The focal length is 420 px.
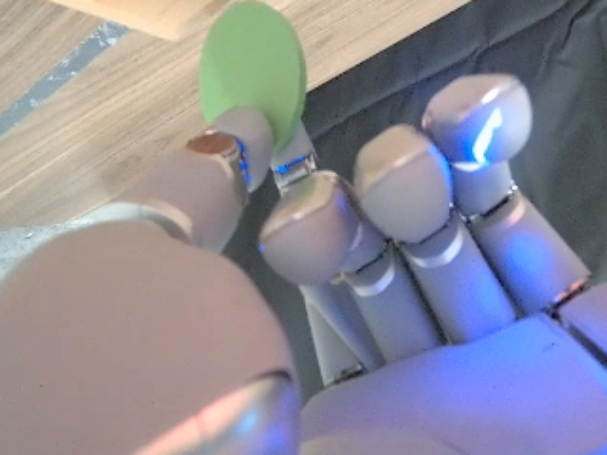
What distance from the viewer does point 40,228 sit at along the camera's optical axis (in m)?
0.749

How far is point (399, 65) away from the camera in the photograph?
50.9 centimetres

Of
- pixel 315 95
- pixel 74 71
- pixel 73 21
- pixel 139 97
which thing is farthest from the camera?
pixel 315 95

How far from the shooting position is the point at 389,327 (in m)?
0.095

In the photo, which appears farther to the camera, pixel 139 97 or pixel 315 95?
pixel 315 95

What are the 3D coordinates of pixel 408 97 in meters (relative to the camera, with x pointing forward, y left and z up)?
(0.508, -0.131, 0.146)

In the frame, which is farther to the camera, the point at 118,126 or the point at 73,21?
the point at 118,126

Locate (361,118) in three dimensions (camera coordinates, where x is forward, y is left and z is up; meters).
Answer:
(0.547, -0.079, 0.129)

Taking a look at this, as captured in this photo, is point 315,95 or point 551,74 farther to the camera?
point 315,95

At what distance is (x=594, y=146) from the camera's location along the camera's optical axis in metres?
0.404

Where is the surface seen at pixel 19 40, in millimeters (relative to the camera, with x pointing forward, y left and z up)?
(334, 184, 114)

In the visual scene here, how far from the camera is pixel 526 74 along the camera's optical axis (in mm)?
434

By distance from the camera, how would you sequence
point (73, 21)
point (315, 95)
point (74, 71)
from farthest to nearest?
point (315, 95) → point (74, 71) → point (73, 21)

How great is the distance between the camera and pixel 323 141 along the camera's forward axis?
0.581 meters

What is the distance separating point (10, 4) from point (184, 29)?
0.158m

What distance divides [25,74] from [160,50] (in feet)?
0.313

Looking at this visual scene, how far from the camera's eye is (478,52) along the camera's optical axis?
457 mm

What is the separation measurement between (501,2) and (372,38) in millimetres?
145

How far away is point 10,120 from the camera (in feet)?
1.400

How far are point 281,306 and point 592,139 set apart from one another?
47.3 cm

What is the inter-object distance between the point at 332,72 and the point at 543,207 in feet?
0.950

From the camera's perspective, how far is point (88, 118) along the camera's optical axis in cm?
46.1

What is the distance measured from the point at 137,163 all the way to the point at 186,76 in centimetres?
20.8
